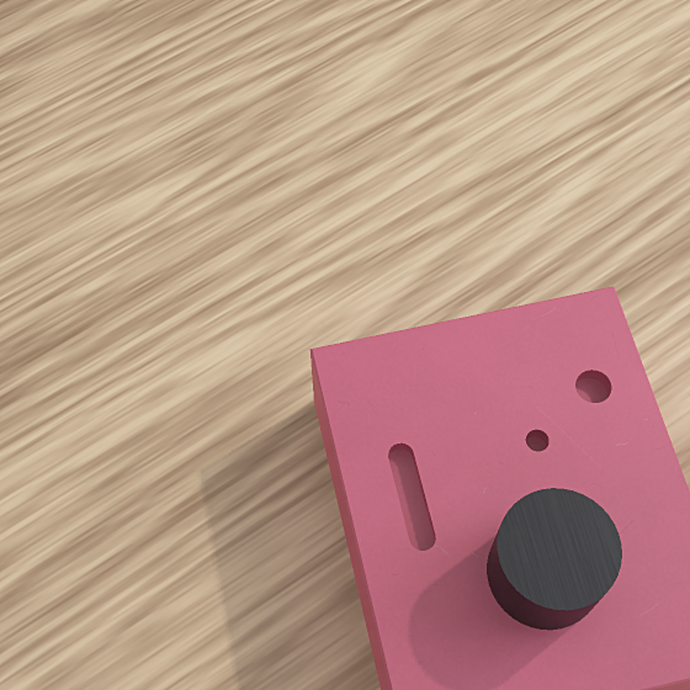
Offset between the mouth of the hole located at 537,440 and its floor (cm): 0.5
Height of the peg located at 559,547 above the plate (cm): 2.1
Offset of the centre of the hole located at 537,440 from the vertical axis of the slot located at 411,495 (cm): 3.3
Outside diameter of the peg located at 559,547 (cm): 2.6
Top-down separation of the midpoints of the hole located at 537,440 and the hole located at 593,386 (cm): 2.0
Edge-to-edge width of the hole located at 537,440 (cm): 0.6
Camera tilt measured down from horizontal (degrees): 65
